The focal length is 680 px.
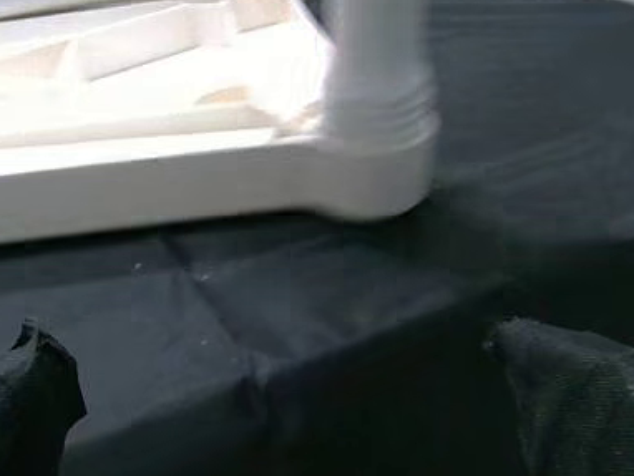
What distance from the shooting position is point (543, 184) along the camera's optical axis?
317 mm

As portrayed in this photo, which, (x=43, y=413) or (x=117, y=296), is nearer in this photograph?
(x=43, y=413)

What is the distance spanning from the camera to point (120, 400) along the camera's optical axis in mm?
213

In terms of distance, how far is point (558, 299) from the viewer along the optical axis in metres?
0.267

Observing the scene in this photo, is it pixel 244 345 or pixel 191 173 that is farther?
pixel 191 173

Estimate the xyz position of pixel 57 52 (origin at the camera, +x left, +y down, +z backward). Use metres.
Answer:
(0.178, -0.128, -0.456)

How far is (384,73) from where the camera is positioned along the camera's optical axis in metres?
0.271

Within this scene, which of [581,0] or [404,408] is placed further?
[581,0]

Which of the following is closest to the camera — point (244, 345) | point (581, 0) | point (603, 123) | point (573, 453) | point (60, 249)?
point (573, 453)

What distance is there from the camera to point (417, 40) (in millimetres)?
274

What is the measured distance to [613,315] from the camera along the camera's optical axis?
0.929ft

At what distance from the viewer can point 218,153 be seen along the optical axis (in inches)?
11.48

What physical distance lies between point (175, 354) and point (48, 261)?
3.49 inches

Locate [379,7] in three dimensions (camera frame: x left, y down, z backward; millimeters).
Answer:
(-22, -84, -257)

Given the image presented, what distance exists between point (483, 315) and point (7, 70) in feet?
1.167

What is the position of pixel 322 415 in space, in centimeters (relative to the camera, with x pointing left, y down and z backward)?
(-0.2, 6.2, -23.1)

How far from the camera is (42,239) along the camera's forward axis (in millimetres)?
293

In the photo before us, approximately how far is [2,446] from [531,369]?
0.069 meters

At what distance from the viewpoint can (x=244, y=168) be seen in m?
0.297

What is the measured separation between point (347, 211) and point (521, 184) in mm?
82

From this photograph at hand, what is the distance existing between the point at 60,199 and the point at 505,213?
0.189 meters

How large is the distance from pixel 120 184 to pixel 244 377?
0.364 feet

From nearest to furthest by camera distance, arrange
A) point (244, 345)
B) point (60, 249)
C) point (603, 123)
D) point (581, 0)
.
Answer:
point (244, 345) < point (60, 249) < point (603, 123) < point (581, 0)
